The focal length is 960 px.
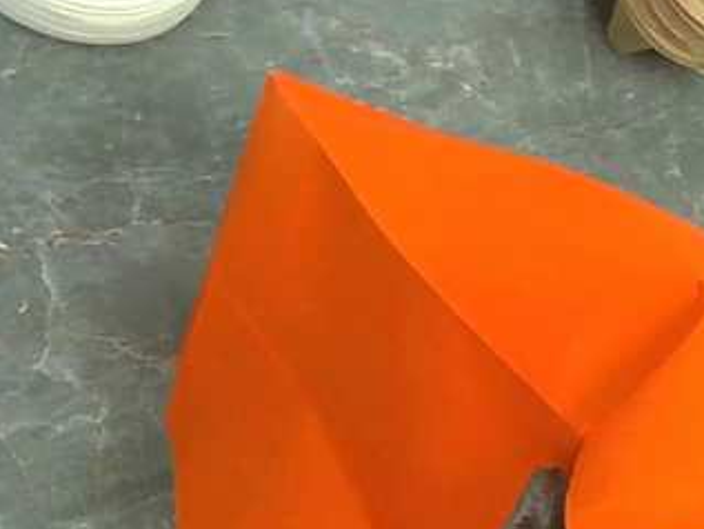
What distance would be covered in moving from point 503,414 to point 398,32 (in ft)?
0.970

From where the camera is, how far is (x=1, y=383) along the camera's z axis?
0.342m

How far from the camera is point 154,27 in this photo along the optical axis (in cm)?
37.6

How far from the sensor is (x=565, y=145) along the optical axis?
0.450 meters

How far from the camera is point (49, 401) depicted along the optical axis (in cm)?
34.5

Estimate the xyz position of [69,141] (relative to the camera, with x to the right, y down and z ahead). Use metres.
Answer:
(-0.094, -0.041, 0.371)

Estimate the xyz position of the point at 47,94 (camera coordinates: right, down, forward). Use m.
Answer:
(-0.101, -0.057, 0.373)

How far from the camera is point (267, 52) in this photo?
16.04 inches

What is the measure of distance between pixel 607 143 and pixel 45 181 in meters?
0.245

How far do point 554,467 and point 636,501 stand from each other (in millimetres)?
24

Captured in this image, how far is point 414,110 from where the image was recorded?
1.394ft

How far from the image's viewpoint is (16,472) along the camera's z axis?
1.102 ft

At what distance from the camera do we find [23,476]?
13.23 inches

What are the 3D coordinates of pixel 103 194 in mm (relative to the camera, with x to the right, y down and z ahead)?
(-83, -23, 370)

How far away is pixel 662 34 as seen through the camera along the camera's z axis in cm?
42.3
